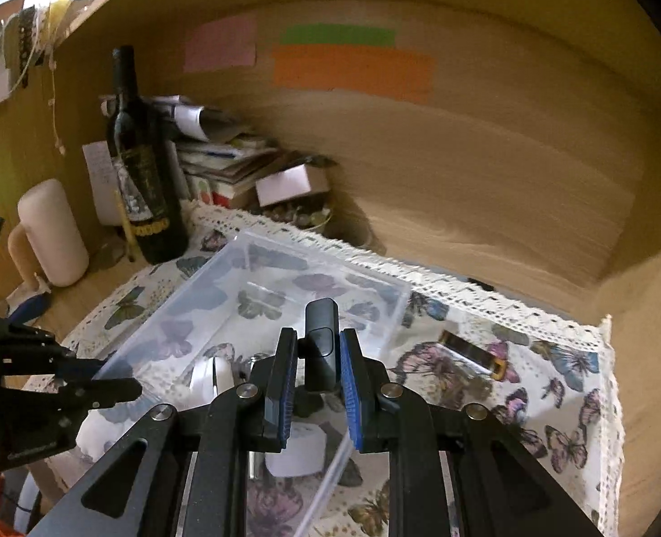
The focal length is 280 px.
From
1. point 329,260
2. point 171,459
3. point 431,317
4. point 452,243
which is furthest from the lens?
point 452,243

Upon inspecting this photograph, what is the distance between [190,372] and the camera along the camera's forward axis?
0.211m

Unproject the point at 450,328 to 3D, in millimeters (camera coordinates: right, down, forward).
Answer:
(128, 63, 275)

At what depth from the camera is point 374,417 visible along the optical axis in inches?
2.79

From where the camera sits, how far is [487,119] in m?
0.247

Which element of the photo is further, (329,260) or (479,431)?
(329,260)

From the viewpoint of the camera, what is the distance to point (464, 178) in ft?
0.986

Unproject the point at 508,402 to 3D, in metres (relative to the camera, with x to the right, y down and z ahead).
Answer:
(0.175, 0.128, 0.207)

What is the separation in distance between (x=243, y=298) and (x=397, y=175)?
237mm

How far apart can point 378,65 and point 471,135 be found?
134 millimetres

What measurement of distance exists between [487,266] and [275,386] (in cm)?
35.9

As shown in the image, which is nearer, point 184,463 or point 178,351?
point 184,463

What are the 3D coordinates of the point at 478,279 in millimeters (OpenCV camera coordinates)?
(214, 15, 361)

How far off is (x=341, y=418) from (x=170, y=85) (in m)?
0.557

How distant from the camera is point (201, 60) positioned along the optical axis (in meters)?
0.315

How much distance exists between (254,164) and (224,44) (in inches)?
8.28

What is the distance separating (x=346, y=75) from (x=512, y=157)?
22.0 centimetres

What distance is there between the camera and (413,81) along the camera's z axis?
0.256 metres

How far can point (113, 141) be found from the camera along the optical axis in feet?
0.728

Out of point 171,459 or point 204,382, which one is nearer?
point 171,459

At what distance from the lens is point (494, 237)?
0.323 metres

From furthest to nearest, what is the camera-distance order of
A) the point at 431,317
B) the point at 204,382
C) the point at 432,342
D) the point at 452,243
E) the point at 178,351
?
the point at 452,243 > the point at 431,317 > the point at 432,342 > the point at 178,351 > the point at 204,382

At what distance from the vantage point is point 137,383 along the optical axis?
0.459 feet
